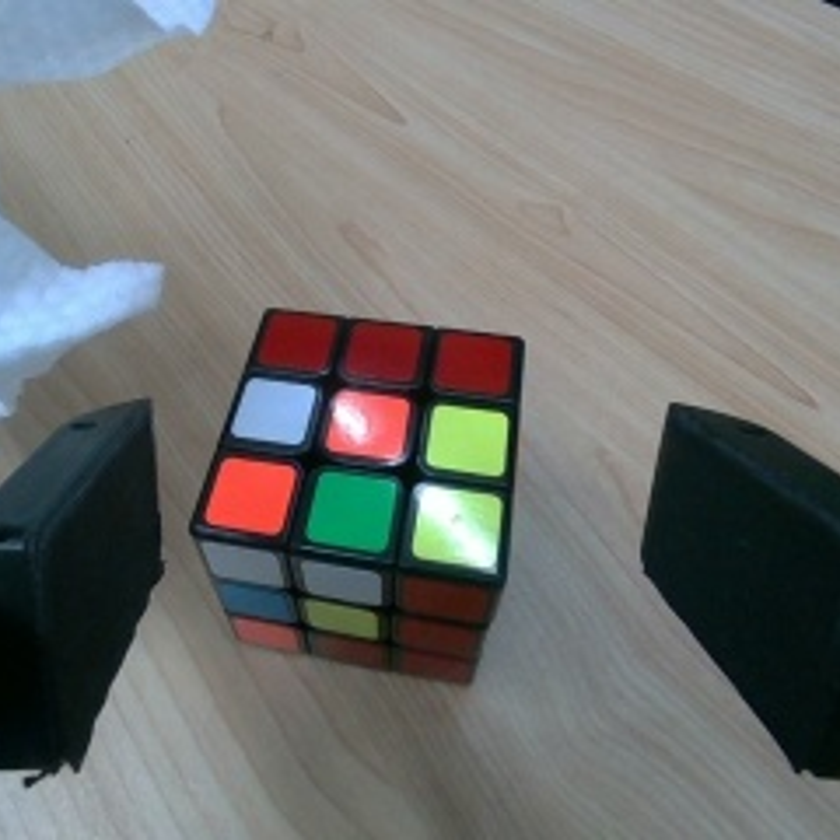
How much jaw opening does the multicoloured plastic puzzle cube require (centimeters)? Tell me briefly.
Answer: About 5.4 centimeters across.
